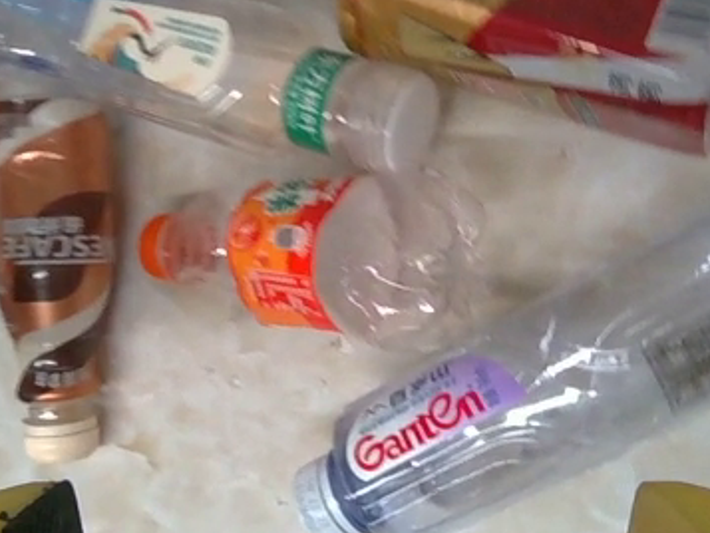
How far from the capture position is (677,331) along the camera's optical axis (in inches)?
9.48

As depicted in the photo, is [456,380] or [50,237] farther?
[50,237]

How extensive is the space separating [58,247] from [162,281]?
5.2 cm

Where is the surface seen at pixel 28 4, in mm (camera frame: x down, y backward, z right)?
(-116, -337, -144)

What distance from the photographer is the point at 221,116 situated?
300 millimetres

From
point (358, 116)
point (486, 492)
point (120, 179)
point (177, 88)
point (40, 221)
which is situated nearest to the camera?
point (486, 492)

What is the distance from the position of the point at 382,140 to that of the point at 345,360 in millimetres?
97

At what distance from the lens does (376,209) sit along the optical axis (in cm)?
26.7

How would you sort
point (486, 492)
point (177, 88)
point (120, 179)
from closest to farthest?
point (486, 492) → point (177, 88) → point (120, 179)

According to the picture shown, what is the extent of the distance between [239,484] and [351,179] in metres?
0.145

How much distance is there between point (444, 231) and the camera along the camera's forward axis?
257 millimetres

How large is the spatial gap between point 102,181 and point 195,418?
11.5 centimetres

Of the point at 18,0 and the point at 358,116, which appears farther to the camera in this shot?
the point at 18,0

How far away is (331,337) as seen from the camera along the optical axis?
0.328 meters

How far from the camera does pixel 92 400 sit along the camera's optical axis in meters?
0.364

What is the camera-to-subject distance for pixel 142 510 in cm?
36.1

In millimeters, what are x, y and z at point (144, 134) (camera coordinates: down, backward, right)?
(-66, -383, -104)

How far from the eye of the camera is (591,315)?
0.249 metres

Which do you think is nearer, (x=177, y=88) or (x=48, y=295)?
(x=177, y=88)

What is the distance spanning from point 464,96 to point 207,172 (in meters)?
0.126

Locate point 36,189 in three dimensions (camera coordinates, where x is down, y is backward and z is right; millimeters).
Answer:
(-33, -336, -138)

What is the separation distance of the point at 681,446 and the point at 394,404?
0.099 metres

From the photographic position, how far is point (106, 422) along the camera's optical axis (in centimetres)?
37.5
